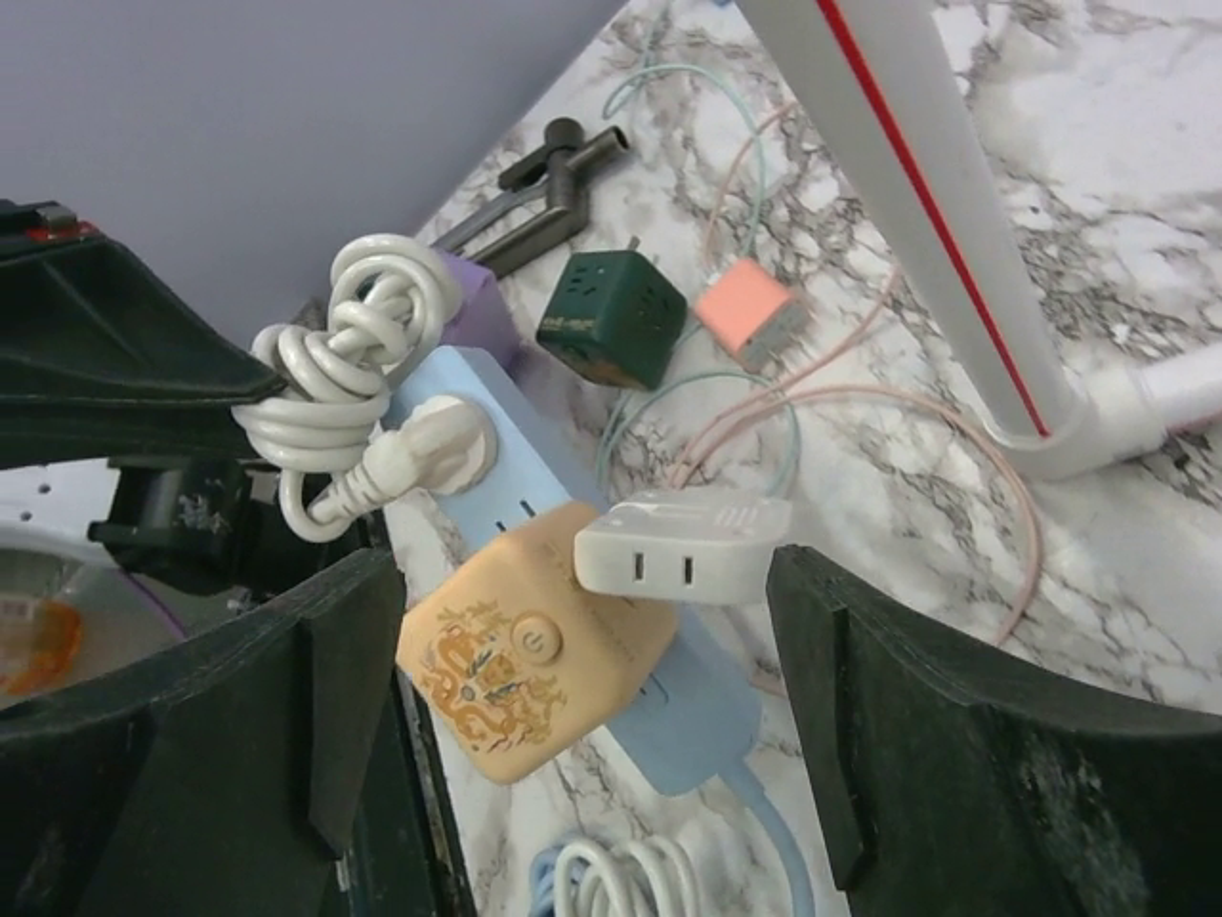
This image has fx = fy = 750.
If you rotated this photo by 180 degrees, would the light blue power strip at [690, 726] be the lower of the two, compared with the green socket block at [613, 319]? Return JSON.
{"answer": "no"}
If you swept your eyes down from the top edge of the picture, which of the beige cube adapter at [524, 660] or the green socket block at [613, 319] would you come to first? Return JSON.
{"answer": "the green socket block"}
